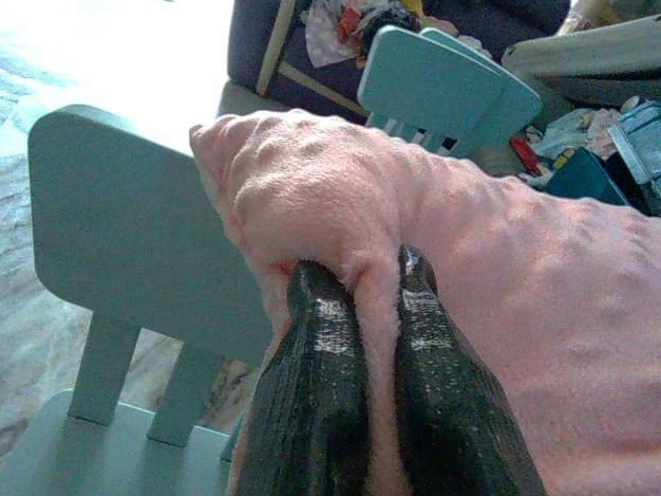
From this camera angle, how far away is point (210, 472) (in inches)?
20.83

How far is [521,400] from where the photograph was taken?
0.100 metres

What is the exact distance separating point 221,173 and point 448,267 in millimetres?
86

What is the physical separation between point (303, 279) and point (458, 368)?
32 millimetres

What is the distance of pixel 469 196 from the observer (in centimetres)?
14.2

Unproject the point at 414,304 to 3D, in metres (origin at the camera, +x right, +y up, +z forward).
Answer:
(0.014, -0.009, 0.072)

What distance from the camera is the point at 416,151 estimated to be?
14.6 cm

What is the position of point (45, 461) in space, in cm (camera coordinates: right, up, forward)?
(-29.9, -22.4, 46.0)

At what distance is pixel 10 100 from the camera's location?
1.240 metres

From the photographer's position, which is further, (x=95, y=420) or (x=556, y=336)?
(x=95, y=420)

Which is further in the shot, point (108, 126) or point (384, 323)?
point (108, 126)

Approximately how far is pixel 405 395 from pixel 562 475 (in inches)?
1.89

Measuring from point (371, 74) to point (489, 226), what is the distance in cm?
91.8

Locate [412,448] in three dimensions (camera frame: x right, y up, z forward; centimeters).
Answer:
(1.1, -2.8, 6.0)

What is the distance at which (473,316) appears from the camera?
118 millimetres

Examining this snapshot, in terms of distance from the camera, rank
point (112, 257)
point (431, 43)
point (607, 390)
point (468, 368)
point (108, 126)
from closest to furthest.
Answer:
point (468, 368)
point (607, 390)
point (108, 126)
point (112, 257)
point (431, 43)

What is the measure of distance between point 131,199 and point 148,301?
4.31 inches

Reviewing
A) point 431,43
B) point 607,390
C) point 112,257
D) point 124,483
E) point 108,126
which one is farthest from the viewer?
point 431,43

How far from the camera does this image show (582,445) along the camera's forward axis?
9.0 centimetres

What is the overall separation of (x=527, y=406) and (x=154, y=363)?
0.933 m

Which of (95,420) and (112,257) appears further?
(95,420)

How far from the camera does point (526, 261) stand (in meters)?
0.131

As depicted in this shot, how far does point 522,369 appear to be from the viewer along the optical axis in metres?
0.107
